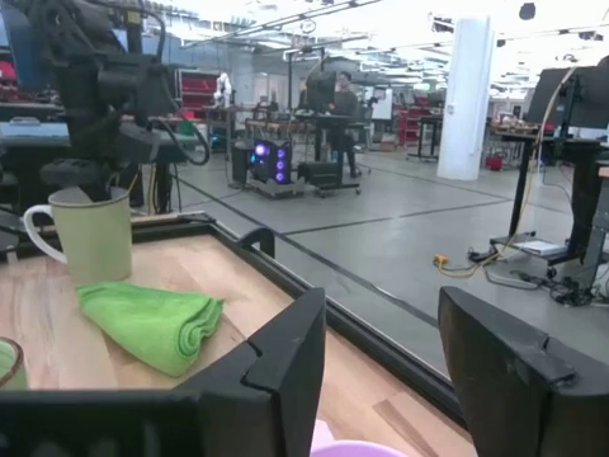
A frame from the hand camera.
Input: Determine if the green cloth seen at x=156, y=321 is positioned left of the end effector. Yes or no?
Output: yes
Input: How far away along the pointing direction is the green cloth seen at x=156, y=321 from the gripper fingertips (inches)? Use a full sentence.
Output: Projected onto the approach axis, the distance from the fingertips to the green cloth seen at x=156, y=321 comes to 10.5 inches.
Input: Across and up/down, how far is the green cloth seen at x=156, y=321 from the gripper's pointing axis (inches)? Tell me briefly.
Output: Go 8.0 inches to the left and 7.1 inches down.
